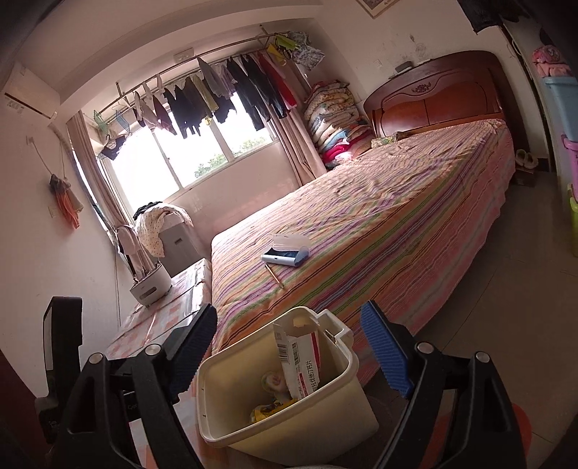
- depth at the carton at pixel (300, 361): 30 centimeters
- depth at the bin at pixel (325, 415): 20 centimeters
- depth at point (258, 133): 283 centimeters
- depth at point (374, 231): 49 centimeters
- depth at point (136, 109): 162 centimeters
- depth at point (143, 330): 63 centimeters
